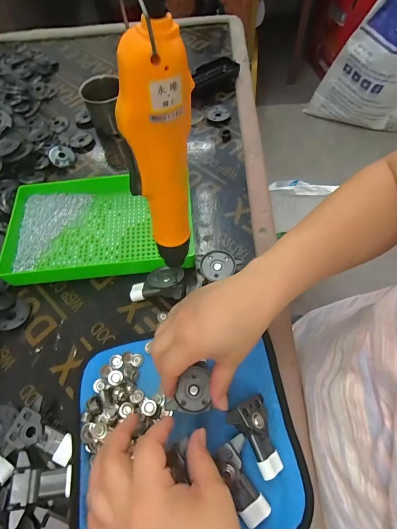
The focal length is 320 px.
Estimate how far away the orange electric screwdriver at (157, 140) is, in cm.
22.3
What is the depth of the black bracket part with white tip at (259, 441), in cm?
30.0
